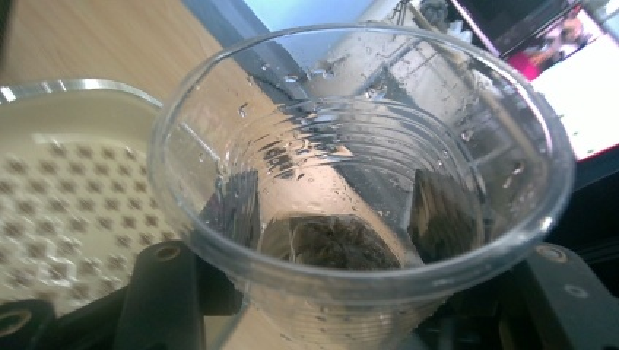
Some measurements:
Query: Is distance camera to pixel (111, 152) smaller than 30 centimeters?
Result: yes
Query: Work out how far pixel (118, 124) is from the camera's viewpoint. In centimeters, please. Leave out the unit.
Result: 17.8
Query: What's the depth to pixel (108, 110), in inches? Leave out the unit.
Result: 6.8
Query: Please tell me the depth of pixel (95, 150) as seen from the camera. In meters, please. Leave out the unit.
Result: 0.173
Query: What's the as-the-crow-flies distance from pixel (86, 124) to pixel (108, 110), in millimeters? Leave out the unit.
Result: 13
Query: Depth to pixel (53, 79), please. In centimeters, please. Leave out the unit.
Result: 27.9
